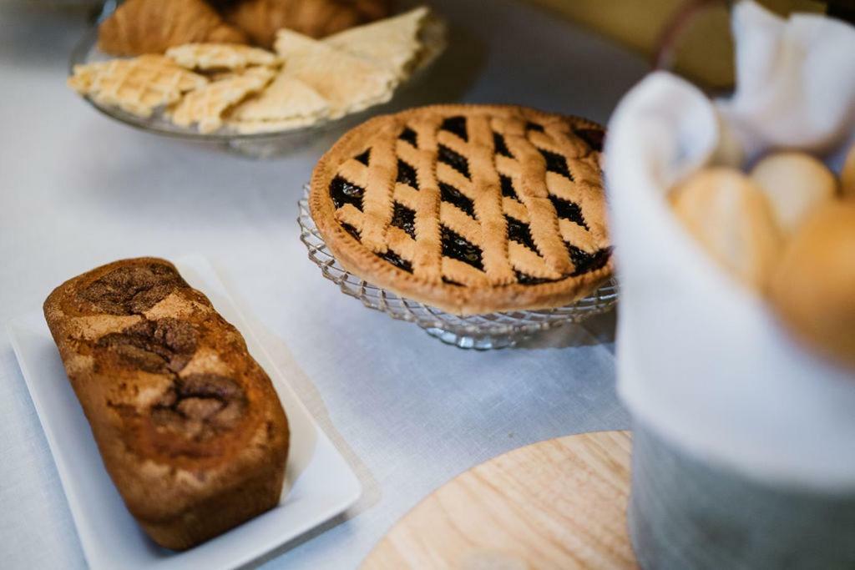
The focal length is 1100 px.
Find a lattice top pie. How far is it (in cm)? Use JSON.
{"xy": [468, 208], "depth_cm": 91.3}
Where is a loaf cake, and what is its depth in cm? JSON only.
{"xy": [170, 401], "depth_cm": 77.5}
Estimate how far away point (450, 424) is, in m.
0.875
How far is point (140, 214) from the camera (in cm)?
106.7
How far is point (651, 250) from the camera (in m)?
0.582
